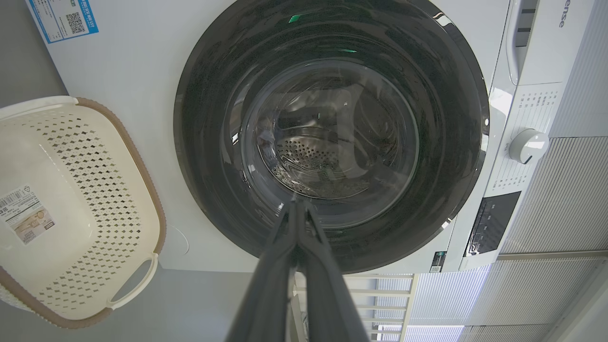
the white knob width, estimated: 4.8 centimeters.
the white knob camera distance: 31.8 centimeters.
